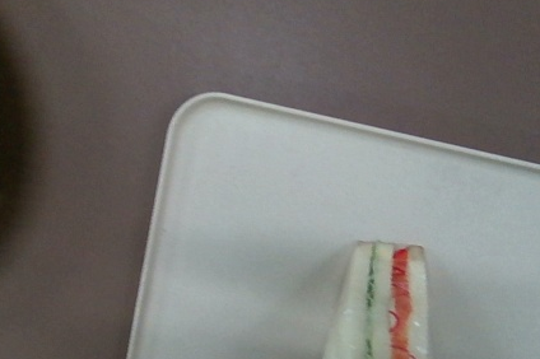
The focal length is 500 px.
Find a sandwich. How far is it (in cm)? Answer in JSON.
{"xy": [378, 336], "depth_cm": 31.3}
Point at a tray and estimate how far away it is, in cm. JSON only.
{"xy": [248, 260], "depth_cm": 36.7}
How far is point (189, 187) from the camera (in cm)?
36.0
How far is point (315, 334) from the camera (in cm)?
37.3
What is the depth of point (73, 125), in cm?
36.1
